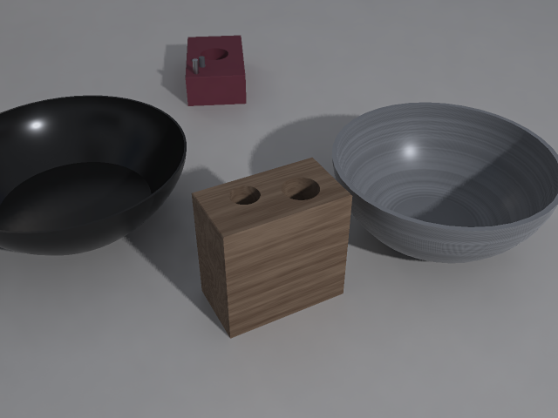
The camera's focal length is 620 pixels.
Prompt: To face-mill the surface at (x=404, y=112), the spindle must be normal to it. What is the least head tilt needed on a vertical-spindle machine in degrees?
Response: 81

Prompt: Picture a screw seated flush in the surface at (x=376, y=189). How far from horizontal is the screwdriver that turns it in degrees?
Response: 50

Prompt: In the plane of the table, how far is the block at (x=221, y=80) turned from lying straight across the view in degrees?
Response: 85

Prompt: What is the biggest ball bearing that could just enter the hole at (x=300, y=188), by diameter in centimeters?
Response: 2.0

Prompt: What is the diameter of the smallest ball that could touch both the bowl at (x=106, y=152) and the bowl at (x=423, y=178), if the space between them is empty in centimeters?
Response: 8.8

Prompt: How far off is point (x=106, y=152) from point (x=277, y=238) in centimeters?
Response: 19.3

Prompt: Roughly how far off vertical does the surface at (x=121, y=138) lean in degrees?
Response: 39

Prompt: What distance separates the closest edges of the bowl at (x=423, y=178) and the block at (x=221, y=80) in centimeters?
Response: 14.0

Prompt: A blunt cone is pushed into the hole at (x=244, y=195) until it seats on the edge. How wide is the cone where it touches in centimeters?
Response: 1.6

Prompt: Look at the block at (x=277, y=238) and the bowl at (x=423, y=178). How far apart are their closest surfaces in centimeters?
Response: 1.5

